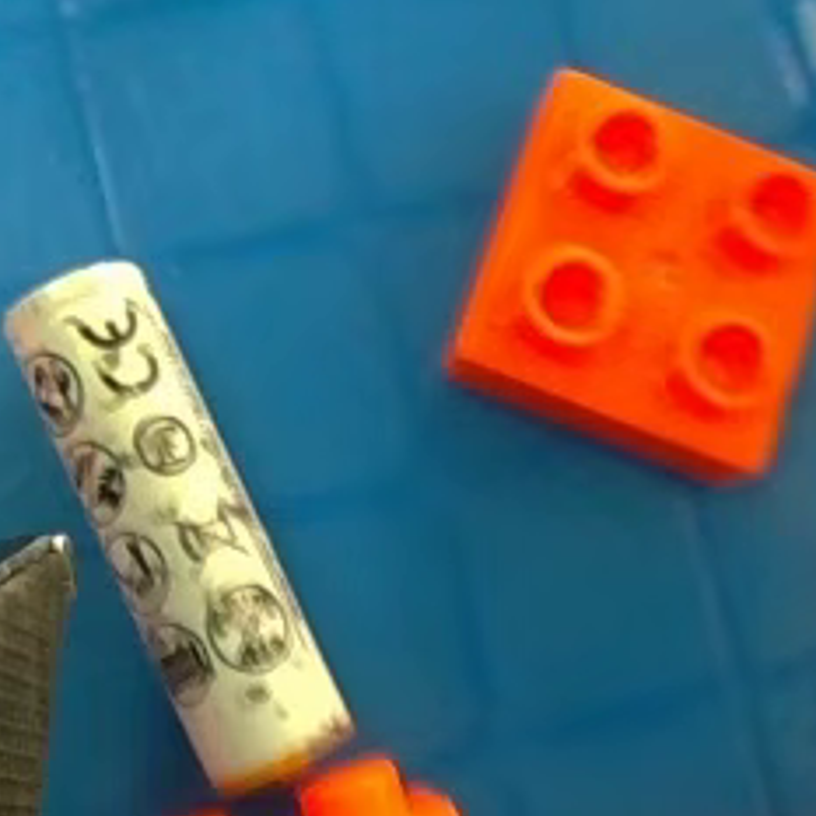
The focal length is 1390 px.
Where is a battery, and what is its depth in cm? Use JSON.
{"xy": [176, 523], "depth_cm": 12.6}
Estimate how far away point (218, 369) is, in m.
0.139
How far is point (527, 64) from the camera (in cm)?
14.8
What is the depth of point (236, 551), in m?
0.127
